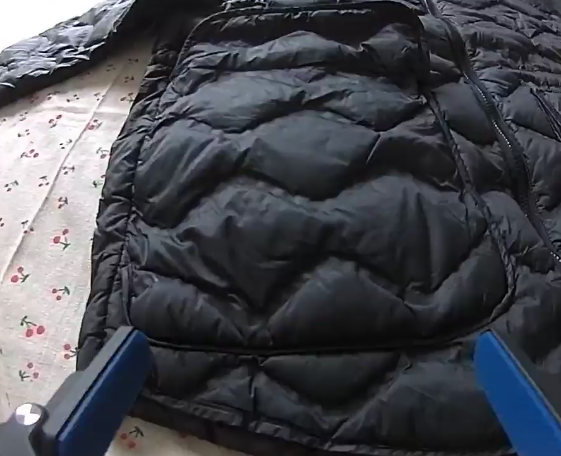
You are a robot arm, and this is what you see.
Prompt: Need to know the nearer one: point (197, 190) or point (477, 386).
Response: Point (477, 386).

Prompt: From this vantage point, how far off is point (102, 93)?
Response: Approx. 32.7 centimetres.

Prompt: Is point (398, 38) less than 70 centimetres from the camera? Answer yes or no.
Response: Yes.

Prompt: What's the z-distance of point (143, 145) from the camera?
Response: Approx. 26.0 centimetres.

Prompt: How much depth separates point (277, 368) from point (133, 136)?
Response: Approx. 8.4 centimetres.

